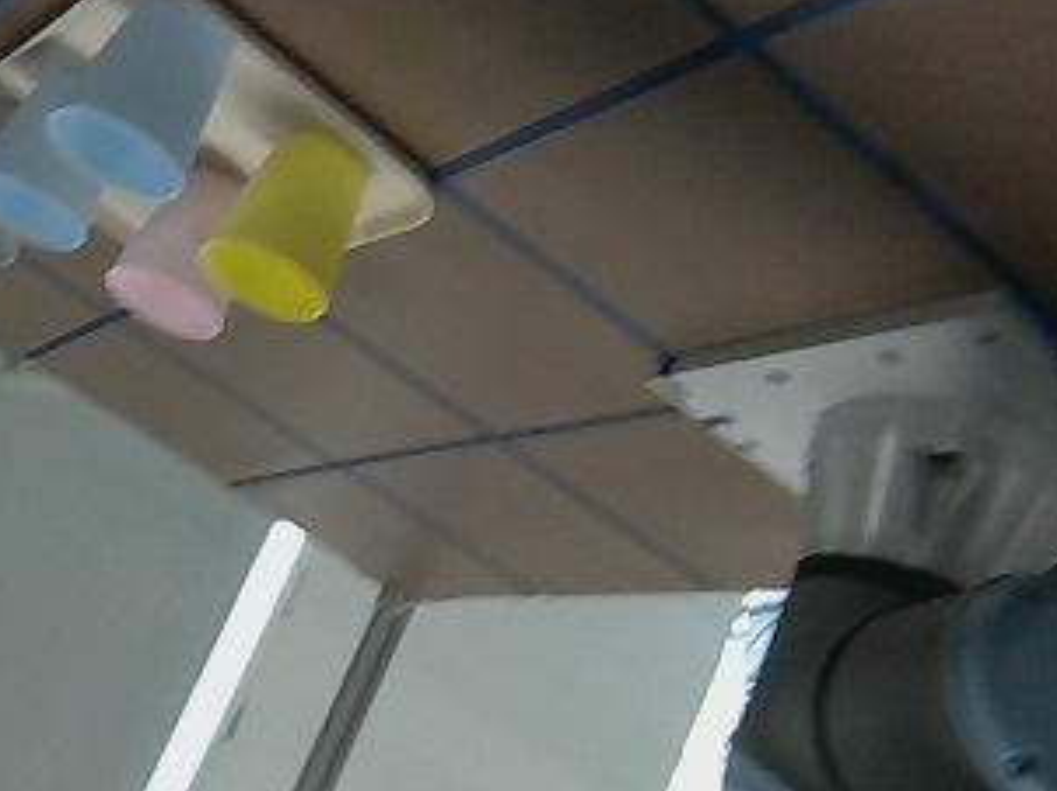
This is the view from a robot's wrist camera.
The breadth of the cup at column 141, row 99 is about 0.064 meters.
